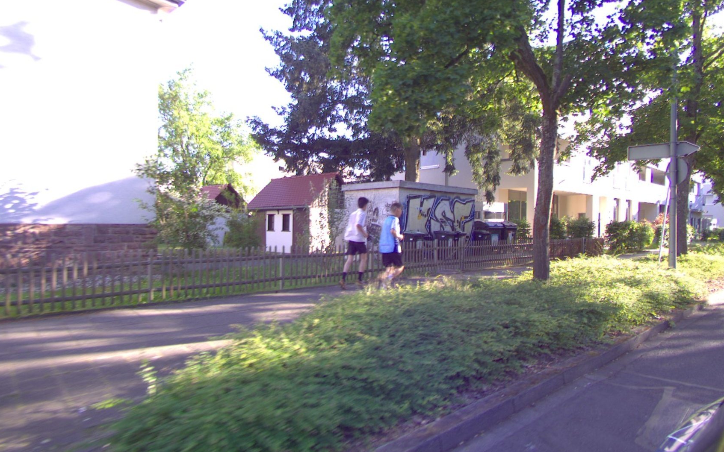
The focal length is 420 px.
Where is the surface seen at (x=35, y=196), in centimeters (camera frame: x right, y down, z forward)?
(-688, -60, 860)

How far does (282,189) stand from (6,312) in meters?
14.5

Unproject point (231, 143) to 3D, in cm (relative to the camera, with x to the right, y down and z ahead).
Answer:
(-1371, -836, 4398)

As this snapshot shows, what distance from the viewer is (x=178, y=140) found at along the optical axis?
125 feet

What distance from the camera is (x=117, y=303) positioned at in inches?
266

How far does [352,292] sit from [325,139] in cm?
1498

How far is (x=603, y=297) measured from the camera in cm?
646

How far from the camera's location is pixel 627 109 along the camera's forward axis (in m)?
7.41

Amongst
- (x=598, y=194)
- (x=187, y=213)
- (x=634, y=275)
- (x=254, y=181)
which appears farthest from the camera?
(x=254, y=181)

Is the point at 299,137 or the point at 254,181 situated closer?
the point at 299,137

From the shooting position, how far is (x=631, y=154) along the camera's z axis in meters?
11.1

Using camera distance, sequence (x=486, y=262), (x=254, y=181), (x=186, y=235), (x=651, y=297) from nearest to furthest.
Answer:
(x=651, y=297) → (x=186, y=235) → (x=486, y=262) → (x=254, y=181)

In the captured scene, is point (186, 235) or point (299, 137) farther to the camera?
point (299, 137)

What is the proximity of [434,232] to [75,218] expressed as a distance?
1162cm

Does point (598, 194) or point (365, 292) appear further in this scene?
point (598, 194)

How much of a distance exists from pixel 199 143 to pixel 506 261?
3223cm

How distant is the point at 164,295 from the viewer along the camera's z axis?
6833mm

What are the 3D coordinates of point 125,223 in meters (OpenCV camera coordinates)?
(-5.70, -0.06, 9.97)

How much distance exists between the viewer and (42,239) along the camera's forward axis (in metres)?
8.67

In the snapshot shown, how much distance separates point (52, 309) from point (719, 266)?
16624 millimetres

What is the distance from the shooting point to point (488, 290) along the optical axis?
6.25 m

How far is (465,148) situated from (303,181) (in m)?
13.4

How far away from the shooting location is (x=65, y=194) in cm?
902
